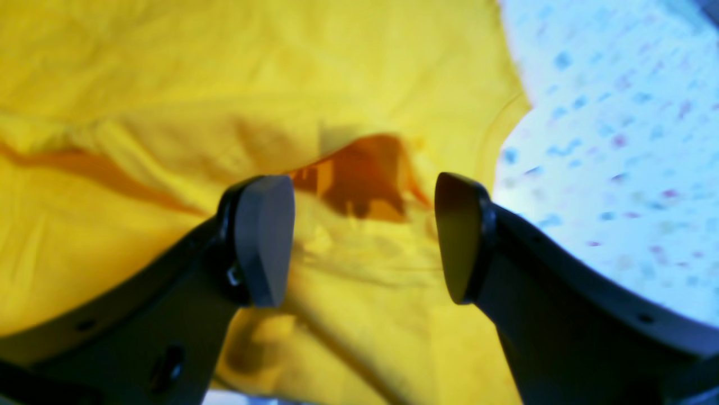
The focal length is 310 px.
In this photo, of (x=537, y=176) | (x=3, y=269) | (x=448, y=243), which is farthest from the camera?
(x=537, y=176)

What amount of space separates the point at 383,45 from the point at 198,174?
0.496 feet

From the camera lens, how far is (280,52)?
0.200 metres

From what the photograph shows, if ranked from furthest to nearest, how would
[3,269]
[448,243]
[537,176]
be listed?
[537,176] → [3,269] → [448,243]

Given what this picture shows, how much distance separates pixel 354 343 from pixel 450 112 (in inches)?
6.49

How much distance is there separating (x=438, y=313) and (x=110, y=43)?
252 millimetres

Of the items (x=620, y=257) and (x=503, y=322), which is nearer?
(x=503, y=322)

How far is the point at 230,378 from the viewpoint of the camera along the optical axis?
0.523 feet

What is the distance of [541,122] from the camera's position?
23.7cm

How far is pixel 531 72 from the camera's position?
0.244 m

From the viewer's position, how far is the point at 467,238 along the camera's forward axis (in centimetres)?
8.8

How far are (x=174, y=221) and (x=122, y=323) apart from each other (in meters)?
0.129

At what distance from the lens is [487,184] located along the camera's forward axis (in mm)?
214

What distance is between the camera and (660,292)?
231mm

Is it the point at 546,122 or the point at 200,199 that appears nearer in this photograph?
the point at 200,199

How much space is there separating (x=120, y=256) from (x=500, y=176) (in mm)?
237

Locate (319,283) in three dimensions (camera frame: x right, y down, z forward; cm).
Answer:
(-2.3, 4.6, 17.8)

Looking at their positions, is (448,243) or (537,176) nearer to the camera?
(448,243)

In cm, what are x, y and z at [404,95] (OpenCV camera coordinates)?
(3.0, -7.4, 21.4)

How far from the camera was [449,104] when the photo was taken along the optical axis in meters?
0.220

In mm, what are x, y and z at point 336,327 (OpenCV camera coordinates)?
(-14, 71, 175)

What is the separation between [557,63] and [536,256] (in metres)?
0.256

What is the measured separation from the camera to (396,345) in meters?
0.180
